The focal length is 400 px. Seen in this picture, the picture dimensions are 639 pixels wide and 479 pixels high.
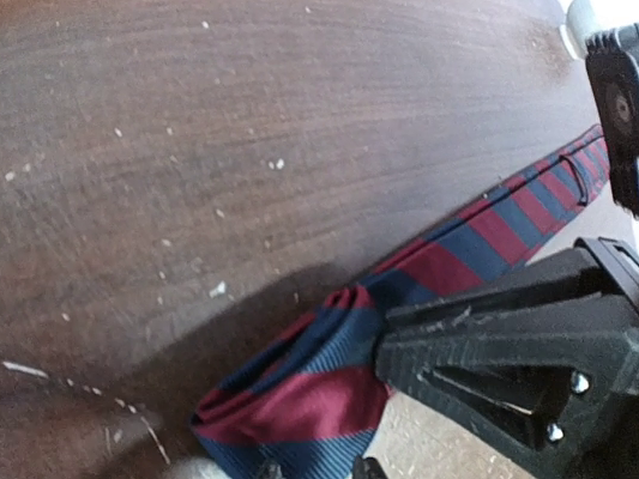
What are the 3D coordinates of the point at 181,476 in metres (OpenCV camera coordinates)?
(-0.041, 0.069, 0.100)

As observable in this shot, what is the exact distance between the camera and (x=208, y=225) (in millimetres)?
118

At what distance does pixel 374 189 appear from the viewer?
16.2 centimetres

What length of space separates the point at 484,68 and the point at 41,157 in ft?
0.847

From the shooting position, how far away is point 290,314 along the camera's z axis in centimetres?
13.1

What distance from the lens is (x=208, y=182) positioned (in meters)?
0.120

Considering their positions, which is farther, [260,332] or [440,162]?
[440,162]

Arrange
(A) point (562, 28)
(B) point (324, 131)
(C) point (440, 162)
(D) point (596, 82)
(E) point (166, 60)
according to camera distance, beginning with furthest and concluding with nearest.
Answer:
(A) point (562, 28), (C) point (440, 162), (B) point (324, 131), (E) point (166, 60), (D) point (596, 82)

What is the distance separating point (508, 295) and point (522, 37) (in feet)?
0.991

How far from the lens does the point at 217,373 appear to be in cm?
11.3

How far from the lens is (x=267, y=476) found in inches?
3.06

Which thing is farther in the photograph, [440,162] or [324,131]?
[440,162]

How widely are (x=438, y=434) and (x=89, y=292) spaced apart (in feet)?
0.511

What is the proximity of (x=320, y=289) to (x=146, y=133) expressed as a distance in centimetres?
7.7

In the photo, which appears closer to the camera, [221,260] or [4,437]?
[4,437]

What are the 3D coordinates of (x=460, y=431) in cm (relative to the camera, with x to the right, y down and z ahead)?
(7.0, 9.4, 17.5)

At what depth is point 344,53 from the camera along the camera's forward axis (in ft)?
0.539

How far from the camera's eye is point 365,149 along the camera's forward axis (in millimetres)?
162

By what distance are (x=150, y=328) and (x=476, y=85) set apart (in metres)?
0.228

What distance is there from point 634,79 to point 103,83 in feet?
0.476

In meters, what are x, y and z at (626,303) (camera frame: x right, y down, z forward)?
(0.090, 0.017, 0.093)

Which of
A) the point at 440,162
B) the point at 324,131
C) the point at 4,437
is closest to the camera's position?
the point at 4,437

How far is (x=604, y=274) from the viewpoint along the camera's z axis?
11.2 cm
